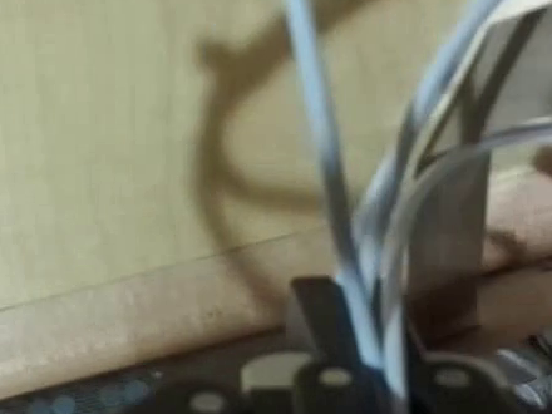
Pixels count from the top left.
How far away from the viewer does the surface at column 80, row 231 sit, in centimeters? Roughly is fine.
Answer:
25 centimeters.
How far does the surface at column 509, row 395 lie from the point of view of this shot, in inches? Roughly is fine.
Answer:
5 inches.
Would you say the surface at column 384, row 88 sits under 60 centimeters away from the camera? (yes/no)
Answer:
Yes.
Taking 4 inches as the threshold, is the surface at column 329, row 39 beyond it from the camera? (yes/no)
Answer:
Yes.
